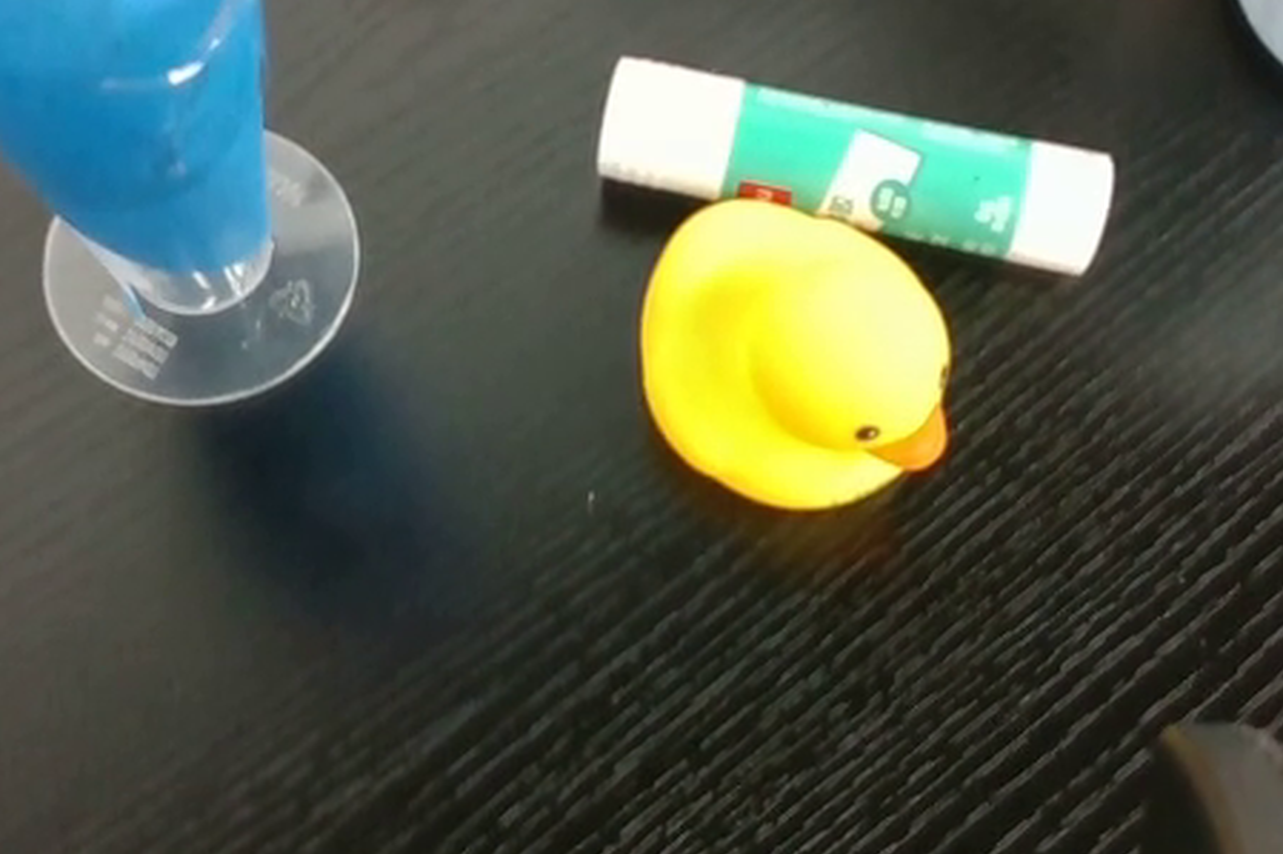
true width of the duck ... 50 millimeters
the duck z distance from camera ... 251 millimeters
